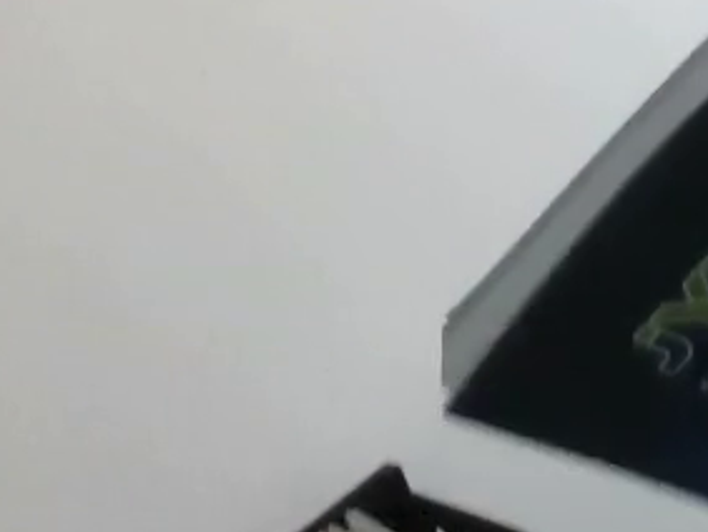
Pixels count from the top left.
Q: Is the point at (420, 114) in excess of 41 cm from the lens?
A: yes
Q: Where along the depth axis is the point at (380, 28), counting from the camera?
A: 59 cm
Q: Of the point at (41, 528) and the point at (473, 186), which sits deeper in the scene?
A: the point at (473, 186)
Q: distance camera the point at (141, 196)
A: 54 cm
Q: Tell me if the point at (498, 41) is nearer to the camera than 100 cm.
A: yes
